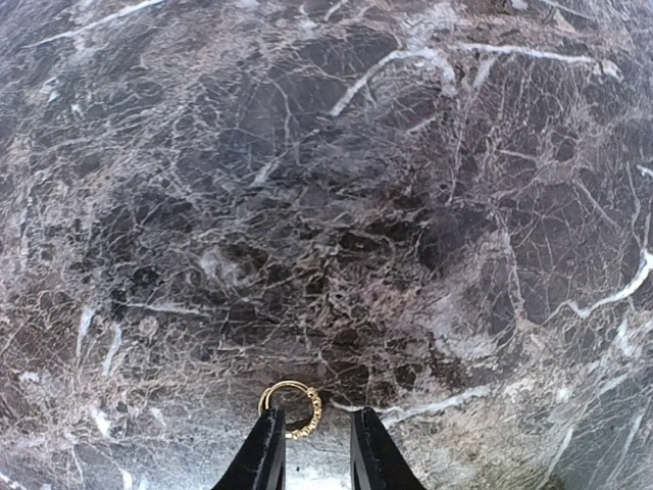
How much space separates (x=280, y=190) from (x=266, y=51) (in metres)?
0.06

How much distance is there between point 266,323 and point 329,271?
0.03 metres

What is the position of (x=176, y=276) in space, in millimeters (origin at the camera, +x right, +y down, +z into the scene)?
(-52, 11, 122)

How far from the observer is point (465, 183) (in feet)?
0.40

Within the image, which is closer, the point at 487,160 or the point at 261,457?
the point at 261,457

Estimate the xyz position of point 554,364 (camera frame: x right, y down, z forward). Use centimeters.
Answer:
(9.8, 4.9, 11.5)

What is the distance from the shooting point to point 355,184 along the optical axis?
12.3 cm

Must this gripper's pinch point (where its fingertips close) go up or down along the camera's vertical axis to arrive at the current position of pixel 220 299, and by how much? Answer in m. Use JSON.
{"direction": "up", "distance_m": 0.033}

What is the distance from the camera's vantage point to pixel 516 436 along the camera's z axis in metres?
0.11

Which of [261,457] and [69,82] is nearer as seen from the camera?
[261,457]

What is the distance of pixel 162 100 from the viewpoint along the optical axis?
0.13 metres

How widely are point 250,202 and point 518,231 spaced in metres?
0.10

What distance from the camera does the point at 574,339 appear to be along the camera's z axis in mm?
116

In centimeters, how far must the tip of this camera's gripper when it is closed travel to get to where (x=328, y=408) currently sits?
2.4

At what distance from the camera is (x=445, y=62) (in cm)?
12.6

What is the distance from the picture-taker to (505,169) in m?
0.12

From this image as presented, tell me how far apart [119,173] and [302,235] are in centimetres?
8.0

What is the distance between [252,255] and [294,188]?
2.8cm

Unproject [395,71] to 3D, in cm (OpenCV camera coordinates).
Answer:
(3.1, -6.9, 12.6)

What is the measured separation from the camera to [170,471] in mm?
116

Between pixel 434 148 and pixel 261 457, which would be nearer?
pixel 261 457

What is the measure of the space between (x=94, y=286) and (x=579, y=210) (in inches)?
8.05

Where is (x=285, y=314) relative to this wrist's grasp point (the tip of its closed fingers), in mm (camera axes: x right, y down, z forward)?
(-11, -28, 26)

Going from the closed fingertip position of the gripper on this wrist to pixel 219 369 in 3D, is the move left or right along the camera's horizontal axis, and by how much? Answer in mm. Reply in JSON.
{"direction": "left", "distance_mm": 36}

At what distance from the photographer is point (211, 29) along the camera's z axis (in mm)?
130
